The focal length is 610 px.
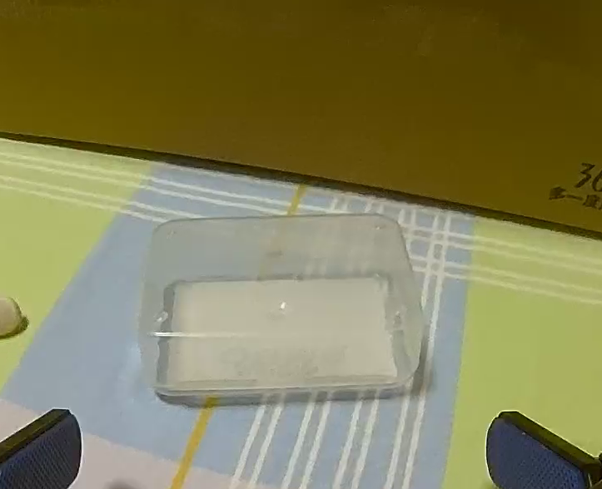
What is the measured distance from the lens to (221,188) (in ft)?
0.886

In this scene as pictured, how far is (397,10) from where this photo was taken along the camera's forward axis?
20.4cm

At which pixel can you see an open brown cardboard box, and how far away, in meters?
[336, 41], 0.219 meters

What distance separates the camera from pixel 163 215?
258 mm

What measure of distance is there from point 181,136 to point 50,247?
76 millimetres

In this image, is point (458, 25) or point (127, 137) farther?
point (127, 137)

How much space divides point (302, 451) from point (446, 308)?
77 mm

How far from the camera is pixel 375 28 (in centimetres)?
21.1

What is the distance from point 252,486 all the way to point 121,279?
99mm

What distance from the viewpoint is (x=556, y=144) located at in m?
0.224

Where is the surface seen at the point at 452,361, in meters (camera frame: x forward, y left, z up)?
(0.206, -0.052, -0.040)

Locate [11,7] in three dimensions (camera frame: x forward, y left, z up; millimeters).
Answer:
(240, 127, 106)

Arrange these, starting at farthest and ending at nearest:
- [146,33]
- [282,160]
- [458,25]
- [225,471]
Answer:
1. [282,160]
2. [146,33]
3. [458,25]
4. [225,471]

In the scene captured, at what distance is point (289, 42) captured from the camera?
0.735ft

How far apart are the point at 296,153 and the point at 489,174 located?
0.081 m

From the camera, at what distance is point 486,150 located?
236 mm

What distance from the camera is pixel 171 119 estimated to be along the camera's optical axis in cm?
26.5

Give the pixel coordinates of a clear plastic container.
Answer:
(282, 312)

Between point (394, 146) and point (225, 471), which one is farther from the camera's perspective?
point (394, 146)
